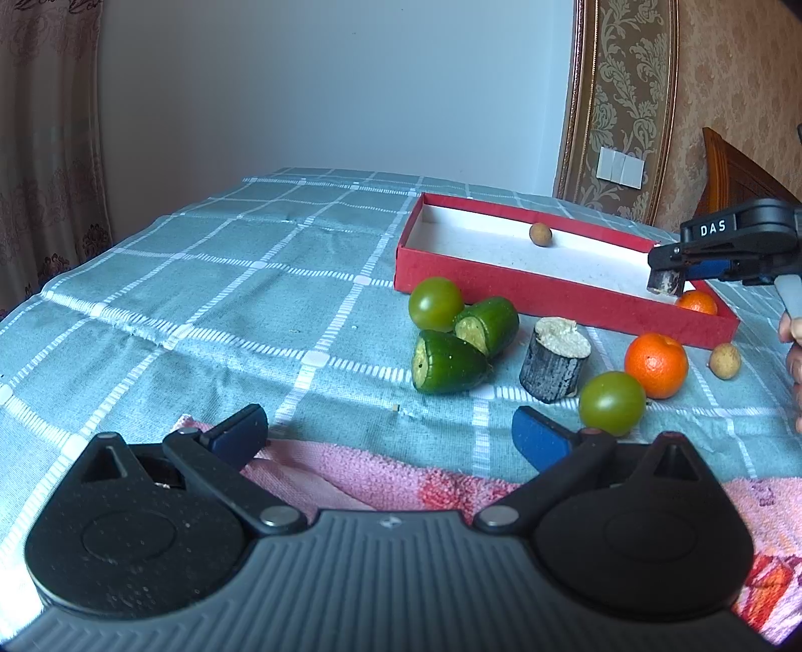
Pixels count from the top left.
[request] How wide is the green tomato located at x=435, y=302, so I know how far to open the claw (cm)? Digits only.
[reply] 2.9
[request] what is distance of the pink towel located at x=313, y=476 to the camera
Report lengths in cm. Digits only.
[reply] 12.8
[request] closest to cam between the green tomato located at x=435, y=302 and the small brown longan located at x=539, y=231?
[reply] green tomato
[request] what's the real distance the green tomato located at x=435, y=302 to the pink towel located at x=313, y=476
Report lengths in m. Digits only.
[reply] 0.121
